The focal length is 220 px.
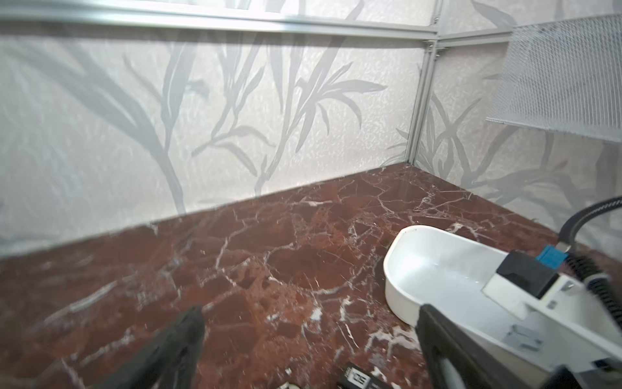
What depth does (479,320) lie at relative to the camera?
12.29 inches

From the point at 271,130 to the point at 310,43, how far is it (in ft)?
0.750

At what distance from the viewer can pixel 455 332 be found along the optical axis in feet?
0.242

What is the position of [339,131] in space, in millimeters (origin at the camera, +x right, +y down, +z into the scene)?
(95, -185, 702)

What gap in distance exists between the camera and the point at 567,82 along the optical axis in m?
0.459

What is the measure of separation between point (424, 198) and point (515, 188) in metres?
0.249

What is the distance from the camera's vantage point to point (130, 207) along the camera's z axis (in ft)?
1.736

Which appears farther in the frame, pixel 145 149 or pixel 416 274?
pixel 145 149

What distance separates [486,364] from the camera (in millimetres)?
61

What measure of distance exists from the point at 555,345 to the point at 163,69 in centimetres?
78.0

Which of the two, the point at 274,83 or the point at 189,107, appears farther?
the point at 274,83

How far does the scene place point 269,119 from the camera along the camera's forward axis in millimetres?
593

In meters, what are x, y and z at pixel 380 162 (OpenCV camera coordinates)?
(0.269, -0.111, 0.829)

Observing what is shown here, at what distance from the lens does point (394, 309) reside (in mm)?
308

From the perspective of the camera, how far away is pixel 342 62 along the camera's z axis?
0.618 m

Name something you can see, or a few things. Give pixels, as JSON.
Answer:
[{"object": "white tub", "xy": [390, 269]}]

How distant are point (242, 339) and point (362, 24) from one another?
681 mm

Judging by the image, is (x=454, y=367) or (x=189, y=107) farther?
(x=189, y=107)
